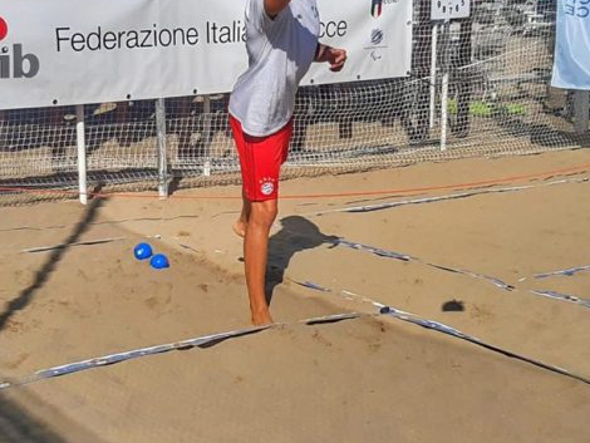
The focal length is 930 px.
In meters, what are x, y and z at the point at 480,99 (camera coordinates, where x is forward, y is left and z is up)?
(11.34, -2.24, 1.48)

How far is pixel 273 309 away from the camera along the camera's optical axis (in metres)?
5.21

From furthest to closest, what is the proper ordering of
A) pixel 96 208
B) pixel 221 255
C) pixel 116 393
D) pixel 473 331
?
1. pixel 96 208
2. pixel 221 255
3. pixel 473 331
4. pixel 116 393

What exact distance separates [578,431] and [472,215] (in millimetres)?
3916

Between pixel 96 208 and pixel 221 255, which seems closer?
pixel 221 255

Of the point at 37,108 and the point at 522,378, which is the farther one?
the point at 37,108

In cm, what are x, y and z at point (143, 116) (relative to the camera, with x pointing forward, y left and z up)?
(894, 146, 102)

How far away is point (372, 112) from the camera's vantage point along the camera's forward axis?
9887 millimetres

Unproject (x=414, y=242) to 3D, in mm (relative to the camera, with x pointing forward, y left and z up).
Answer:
(6720, -858, -152)

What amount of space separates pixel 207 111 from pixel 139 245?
2653 millimetres

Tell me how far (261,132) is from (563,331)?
1883mm

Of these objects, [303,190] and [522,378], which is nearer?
[522,378]

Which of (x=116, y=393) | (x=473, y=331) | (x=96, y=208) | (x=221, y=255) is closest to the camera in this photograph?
(x=116, y=393)

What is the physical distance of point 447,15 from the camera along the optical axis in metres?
9.66

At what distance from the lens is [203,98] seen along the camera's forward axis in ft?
28.1

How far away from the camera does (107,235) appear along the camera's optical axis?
6.73 metres

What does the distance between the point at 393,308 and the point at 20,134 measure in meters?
4.69

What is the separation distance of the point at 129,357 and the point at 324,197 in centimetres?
414

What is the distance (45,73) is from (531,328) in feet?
14.1

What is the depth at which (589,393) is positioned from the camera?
4098 mm

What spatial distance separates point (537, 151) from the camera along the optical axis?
1035cm

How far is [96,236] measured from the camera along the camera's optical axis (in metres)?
6.69

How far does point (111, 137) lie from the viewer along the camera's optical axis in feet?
29.3
